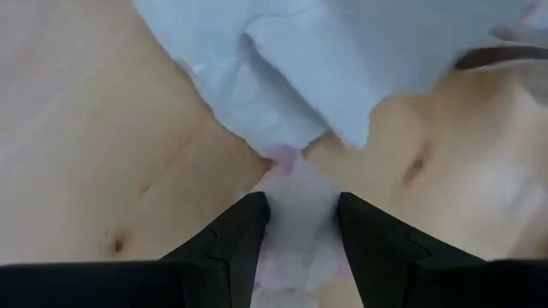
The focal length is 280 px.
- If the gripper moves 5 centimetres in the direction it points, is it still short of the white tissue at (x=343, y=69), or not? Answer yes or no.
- No
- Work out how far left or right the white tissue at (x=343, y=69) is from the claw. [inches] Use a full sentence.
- The TCP must translate sideways to align with the white tissue at (x=343, y=69), by 0.7 inches right.
